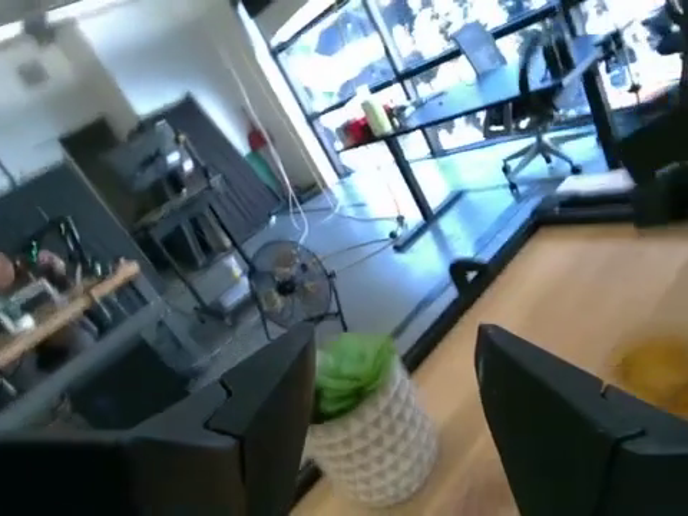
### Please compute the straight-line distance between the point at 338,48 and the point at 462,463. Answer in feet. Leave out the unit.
15.2

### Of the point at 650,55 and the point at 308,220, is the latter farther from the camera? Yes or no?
yes

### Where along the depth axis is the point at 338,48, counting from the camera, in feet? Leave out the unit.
14.8

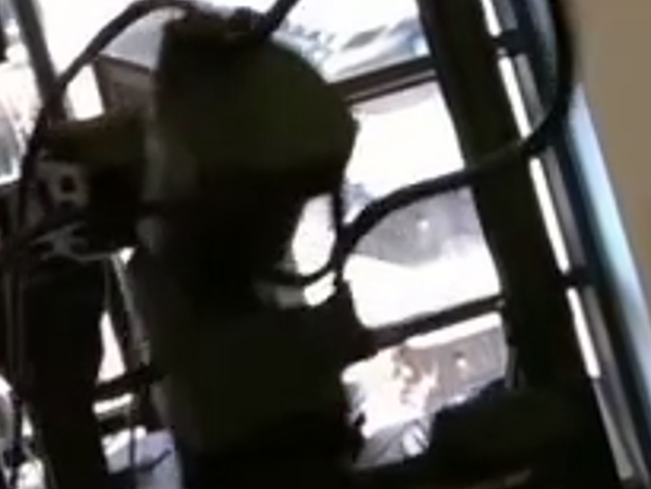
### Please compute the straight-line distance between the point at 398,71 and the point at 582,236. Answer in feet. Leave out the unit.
2.8

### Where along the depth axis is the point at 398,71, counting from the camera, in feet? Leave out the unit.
11.8

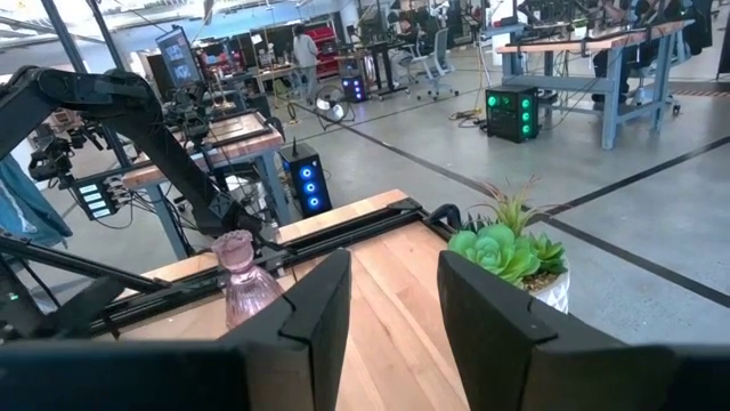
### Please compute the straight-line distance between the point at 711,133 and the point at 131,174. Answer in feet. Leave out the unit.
12.8

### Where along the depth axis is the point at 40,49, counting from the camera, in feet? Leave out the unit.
13.3

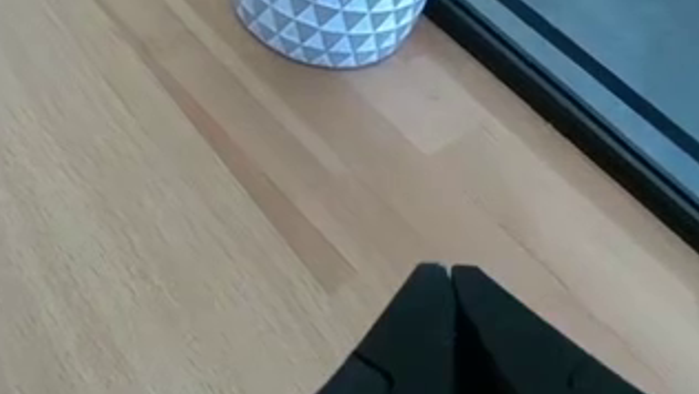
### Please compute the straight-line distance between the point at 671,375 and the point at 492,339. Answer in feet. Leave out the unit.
1.2

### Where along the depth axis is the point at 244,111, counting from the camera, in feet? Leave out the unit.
1.4

